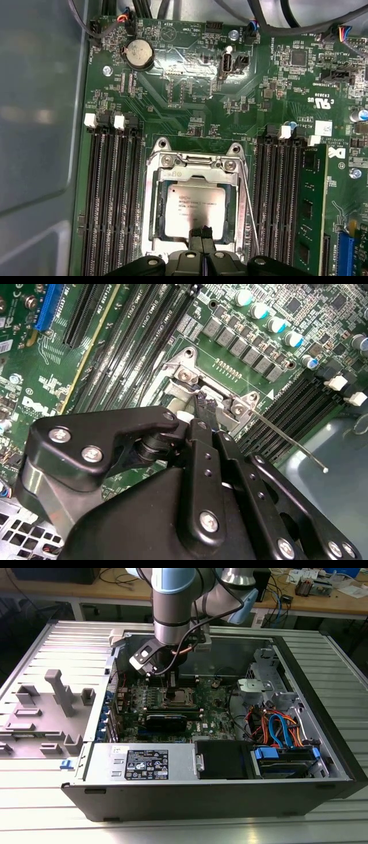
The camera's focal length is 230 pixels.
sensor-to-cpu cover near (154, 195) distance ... 17 cm.
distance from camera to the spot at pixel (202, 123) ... 17 cm.
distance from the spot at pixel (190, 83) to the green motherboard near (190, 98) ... 1 cm.
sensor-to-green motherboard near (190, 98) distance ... 17 cm.
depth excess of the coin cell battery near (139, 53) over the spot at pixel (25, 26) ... 6 cm.
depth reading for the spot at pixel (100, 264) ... 17 cm.
